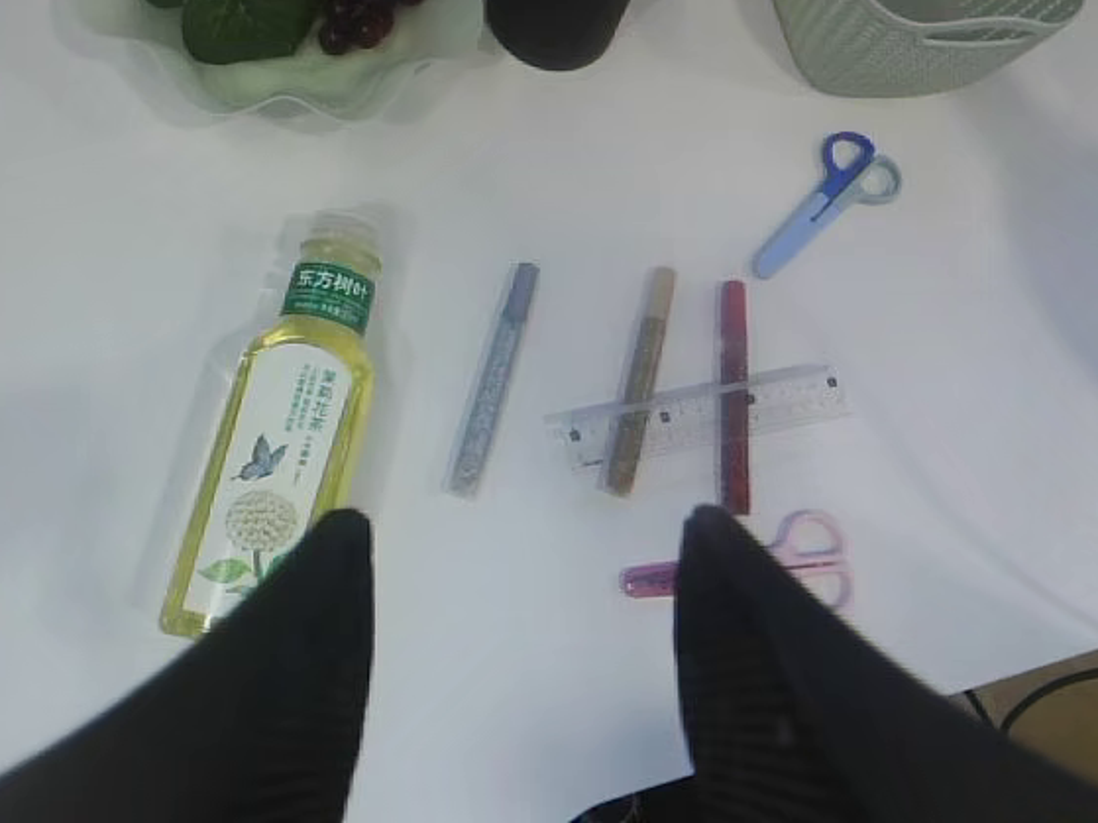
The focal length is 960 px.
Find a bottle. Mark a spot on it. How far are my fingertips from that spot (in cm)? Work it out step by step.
Where the fingertips would meet: at (527, 574), depth ≈ 12.0 cm
Bottle: at (293, 425), depth ≈ 41.6 cm
Ahead = object depth - fingertip depth = 41.6 - 12.0 = 29.6 cm
Right of the fingertips ≈ -9.5 cm
Down from the fingertips ≈ 1.4 cm
Straight-line distance = √(ahead² + right² + down²) = √(29.6² + (-9.5)² + 1.4²) = 31.1 cm
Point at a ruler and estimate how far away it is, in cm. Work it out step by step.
Position in the image: (798, 395)
Edge pixels: (691, 386), (703, 445)
Size in pixels = √((703 - 691)² + (445 - 386)²) = 60 px
Real size ≈ 3.2 cm
Distance = focal length · real size / size in pixels = 960 · 3.2 / 60 = 51.2 cm
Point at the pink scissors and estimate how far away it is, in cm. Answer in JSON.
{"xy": [808, 547], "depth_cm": 50.8}
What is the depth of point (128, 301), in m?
0.48
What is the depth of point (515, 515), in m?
0.48
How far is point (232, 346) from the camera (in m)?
0.49
